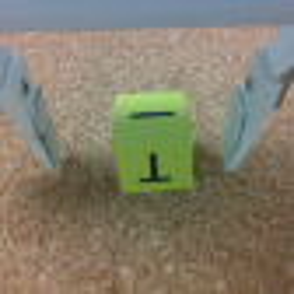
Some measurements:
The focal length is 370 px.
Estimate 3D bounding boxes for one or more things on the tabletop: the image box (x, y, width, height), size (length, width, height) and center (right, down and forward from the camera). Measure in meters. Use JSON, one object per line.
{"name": "yellow-green cube", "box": [112, 91, 80, 101], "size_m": [0.034, 0.033, 0.035], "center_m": [0.004, -0.002, 0.177]}

